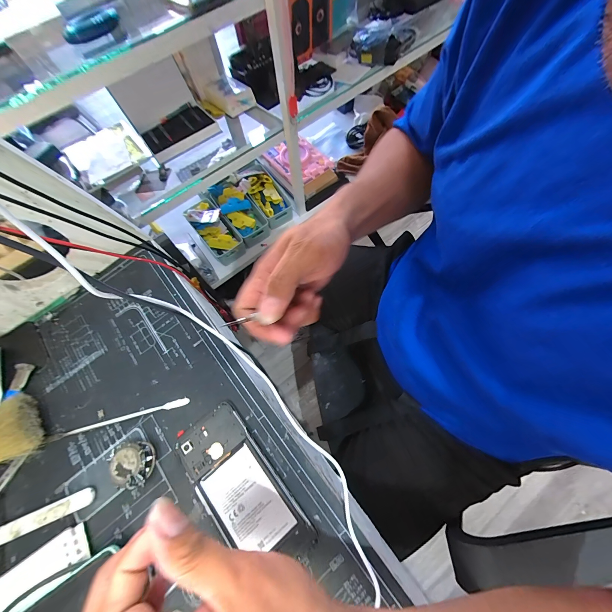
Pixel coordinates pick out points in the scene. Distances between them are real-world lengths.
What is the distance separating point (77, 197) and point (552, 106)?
41.3 cm

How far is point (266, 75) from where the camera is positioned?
789 millimetres

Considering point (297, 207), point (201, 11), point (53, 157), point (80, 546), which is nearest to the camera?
point (80, 546)

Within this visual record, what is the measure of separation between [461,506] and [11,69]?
0.973m

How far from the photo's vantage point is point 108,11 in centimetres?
45.3

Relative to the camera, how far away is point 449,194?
247 millimetres

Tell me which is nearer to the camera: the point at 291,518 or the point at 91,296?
the point at 291,518

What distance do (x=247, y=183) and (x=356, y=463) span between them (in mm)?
865

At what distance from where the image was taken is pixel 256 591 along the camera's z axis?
14.5cm

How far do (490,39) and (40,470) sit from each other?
554 millimetres

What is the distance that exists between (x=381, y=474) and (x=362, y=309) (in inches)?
10.48

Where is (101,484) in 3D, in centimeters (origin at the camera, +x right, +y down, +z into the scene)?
(-21.2, 18.4, 28.3)

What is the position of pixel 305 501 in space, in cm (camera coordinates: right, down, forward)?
(0.0, 18.9, 26.6)

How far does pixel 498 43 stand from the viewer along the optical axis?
0.607 ft

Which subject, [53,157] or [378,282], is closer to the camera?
[378,282]

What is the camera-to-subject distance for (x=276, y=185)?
39.57 inches

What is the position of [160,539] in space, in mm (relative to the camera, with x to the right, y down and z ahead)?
(-79, 128, 150)

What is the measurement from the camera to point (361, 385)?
22.55 inches

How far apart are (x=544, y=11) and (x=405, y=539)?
0.588 meters

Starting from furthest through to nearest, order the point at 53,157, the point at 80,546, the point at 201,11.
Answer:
the point at 53,157, the point at 201,11, the point at 80,546

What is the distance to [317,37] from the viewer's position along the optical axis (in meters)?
0.835

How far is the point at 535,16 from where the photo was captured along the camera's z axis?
0.166 metres

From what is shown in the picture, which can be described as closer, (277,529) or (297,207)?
(277,529)
